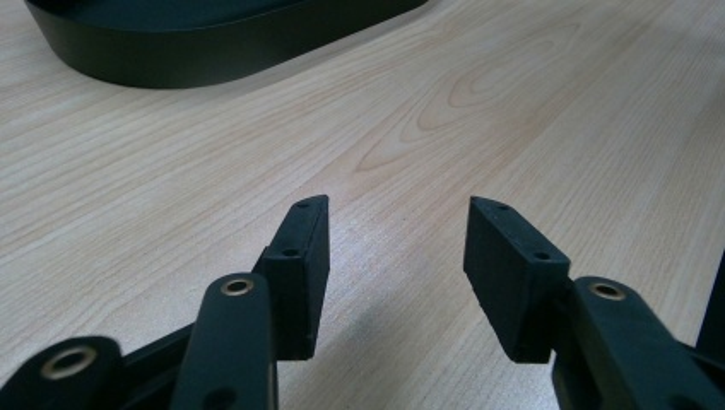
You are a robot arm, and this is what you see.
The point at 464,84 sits 22 centimeters from the camera.
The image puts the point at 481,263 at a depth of 9 centimeters.
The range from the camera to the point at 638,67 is 26 centimeters.
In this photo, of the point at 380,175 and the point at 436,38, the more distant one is the point at 436,38.
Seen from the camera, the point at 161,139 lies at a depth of 17 centimeters.
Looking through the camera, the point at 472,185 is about 17 centimeters away.
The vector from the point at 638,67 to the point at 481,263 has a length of 26 centimeters.
